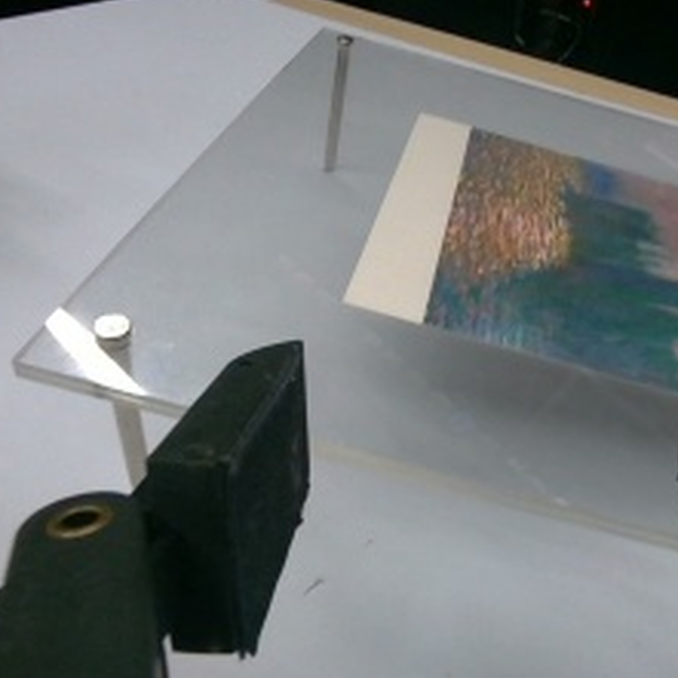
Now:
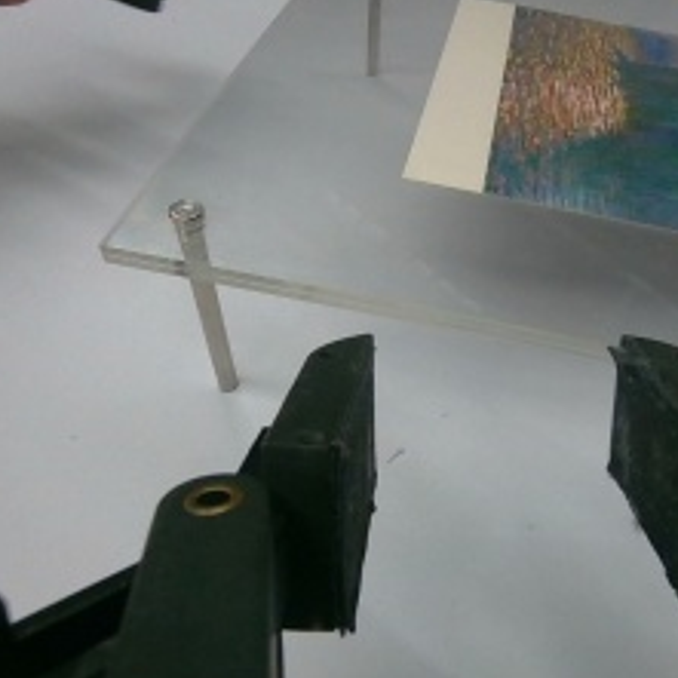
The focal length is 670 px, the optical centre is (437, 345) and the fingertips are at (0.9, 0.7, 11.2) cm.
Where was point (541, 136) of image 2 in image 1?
[485, 266]
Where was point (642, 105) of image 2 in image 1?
[585, 240]
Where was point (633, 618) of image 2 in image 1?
out of view
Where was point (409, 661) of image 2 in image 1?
out of view
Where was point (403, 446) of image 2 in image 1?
[323, 575]
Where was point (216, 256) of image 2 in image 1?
[141, 378]
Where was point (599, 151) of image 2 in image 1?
[541, 286]
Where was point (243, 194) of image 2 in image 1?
[177, 309]
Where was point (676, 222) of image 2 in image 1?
[611, 365]
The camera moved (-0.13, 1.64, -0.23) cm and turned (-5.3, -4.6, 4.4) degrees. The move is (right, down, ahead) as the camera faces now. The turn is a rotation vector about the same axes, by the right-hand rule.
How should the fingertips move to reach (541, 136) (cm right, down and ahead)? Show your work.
Same point in image 1: (485, 266)
Lens distortion: small
Without the rotation = (485, 266) rotated by (5.3, 4.6, -4.4) degrees = (532, 196)
Disparity in y = 196 - 136 = 60 px
Pixels from centre = 196 - 345 = -149 px
Depth = (focal length · move down - pixels from centre · move ahead) / disparity = (670 · 1.64 - (-149) · (-0.23)) / 60 = (1098.8 - 34.27) / 60 = 1064.53 / 60 = 17.7 cm
Right of the camera = (x - centre x) · depth / focal length = (541 - 437) · 17.7 / 670 = 2.7 cm
Down from the camera = (y - centre y) · depth / focal length = (136 - 345) · 17.7 / 670 = -5.5 cm
Offset = (right, down, depth) - fingertips = (2.7, -5.5, 17.7) - (0.9, 0.7, 11.2) = (1.8, -6.2, 6.5) cm
Between the fingers? no
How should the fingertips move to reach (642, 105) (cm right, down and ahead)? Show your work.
Same point in image 1: (585, 240)
Lens distortion: small
Without the rotation = (585, 240) rotated by (5.3, 4.6, -4.4) degrees = (635, 159)
Disparity in y = 159 - 105 = 54 px
Pixels from centre = 159 - 345 = -186 px
Depth = (focal length · move down - pixels from centre · move ahead) / disparity = (670 · 1.64 - (-186) · (-0.23)) / 54 = (1098.8 - 42.78) / 54 = 1056.02 / 54 = 19.6 cm
Right of the camera = (x - centre x) · depth / focal length = (642 - 437) · 19.6 / 670 = 6.0 cm
Down from the camera = (y - centre y) · depth / focal length = (105 - 345) · 19.6 / 670 = -7.0 cm
Offset = (right, down, depth) - fingertips = (6.0, -7.0, 19.6) - (0.9, 0.7, 11.2) = (5.1, -7.7, 8.4) cm
Between the fingers? no
